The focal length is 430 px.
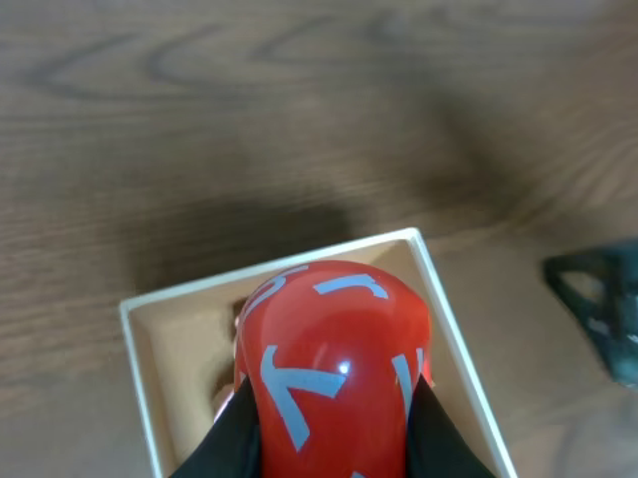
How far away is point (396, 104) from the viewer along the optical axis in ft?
1.47

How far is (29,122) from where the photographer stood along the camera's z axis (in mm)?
348

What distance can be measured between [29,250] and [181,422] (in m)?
0.17

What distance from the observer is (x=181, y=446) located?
299 millimetres

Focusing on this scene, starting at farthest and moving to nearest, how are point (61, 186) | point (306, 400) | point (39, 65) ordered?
1. point (39, 65)
2. point (61, 186)
3. point (306, 400)

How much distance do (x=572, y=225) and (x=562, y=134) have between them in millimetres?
114

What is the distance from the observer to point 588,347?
409 mm

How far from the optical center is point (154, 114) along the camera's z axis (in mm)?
377

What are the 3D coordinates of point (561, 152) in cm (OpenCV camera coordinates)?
(27.5, -9.9, 48.4)

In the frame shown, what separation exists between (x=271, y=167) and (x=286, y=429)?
1.097 feet

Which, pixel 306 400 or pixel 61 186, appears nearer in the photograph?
pixel 306 400

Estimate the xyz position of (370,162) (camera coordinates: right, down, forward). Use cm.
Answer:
(4.9, -7.4, 41.6)

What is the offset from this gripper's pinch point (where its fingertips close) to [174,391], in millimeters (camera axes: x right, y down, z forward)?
(-104, 75, 214)

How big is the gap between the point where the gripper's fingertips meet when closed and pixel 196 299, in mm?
190

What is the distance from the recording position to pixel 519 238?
430 millimetres

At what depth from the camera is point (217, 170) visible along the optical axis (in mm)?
375

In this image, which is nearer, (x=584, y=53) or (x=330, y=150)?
(x=330, y=150)

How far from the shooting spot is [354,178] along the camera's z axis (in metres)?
0.41

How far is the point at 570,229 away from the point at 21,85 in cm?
53.3

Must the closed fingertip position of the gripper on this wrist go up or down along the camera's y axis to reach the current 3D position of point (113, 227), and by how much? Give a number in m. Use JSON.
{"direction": "up", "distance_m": 0.043}

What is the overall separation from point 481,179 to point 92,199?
1.189 feet

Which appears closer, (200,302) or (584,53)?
(200,302)

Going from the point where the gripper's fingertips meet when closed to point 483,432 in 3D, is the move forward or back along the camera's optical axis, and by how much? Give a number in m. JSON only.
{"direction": "forward", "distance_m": 0.162}

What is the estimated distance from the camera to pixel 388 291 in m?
0.09

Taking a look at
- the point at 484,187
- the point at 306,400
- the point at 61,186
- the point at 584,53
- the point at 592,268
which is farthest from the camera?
the point at 584,53

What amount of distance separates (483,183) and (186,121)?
0.29 metres

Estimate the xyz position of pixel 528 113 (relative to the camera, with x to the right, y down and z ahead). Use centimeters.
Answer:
(24.1, -14.4, 49.1)
